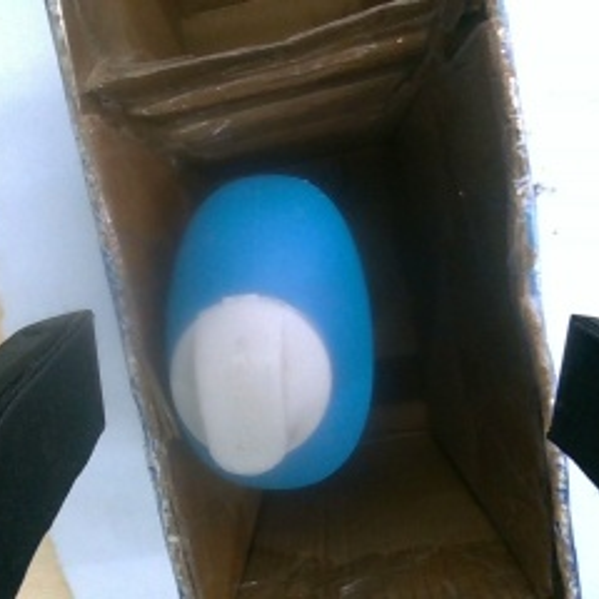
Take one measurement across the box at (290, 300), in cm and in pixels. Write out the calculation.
Actual span ~ 10.1 cm
Endpoints: (120, 321), (529, 272)
Apparent span = sqrt((529 - 120)**2 + (321 - 272)**2) = 412 px
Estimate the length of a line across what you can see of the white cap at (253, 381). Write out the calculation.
Actual span ~ 3.2 cm
Endpoints: (199, 318), (303, 439)
Apparent span = sqrt((303 - 199)**2 + (439 - 318)**2) = 160 px
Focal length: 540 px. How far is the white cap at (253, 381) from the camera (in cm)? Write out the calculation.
Distance = focal length * actual span / apparent span = 540 * 3.2 / 160 = 10.8 cm
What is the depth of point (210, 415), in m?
0.105
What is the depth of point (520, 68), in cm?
28.7
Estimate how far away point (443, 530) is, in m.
0.187
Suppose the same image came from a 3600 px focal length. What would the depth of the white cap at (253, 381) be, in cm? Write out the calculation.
Distance = focal length * actual span / apparent span = 3600 * 3.2 / 160 = 72.0 cm
